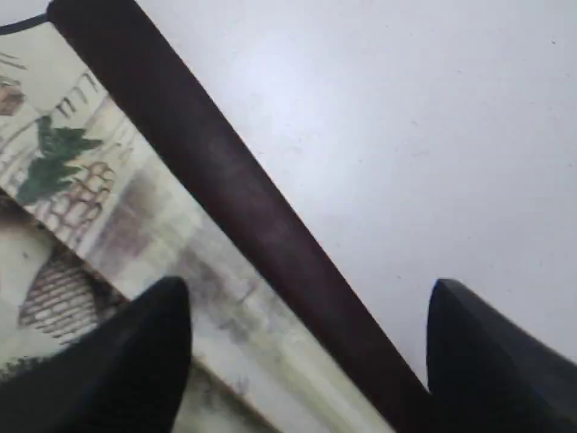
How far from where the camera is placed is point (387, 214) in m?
0.188

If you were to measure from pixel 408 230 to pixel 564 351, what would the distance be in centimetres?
6.4

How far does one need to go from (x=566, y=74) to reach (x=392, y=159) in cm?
7.4

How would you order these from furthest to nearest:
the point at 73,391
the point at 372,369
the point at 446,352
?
the point at 372,369
the point at 446,352
the point at 73,391

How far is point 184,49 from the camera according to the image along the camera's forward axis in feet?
0.658

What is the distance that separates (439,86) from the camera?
19.8 cm

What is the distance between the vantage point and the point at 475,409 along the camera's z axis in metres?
0.092

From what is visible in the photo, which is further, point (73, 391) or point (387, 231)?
point (387, 231)

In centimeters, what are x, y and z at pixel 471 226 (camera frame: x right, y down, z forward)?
(6.4, 0.3, 18.7)

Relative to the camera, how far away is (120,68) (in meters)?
0.197

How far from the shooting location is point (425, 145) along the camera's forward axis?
194 millimetres

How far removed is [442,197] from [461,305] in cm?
9.5

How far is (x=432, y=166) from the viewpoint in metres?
0.192

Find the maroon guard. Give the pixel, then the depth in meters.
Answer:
(220,181), 0.190 meters

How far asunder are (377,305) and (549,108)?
98mm

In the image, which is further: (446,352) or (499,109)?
(499,109)

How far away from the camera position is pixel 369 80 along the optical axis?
0.653 feet

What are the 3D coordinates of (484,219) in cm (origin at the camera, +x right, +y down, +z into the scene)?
(6.9, 0.1, 18.8)
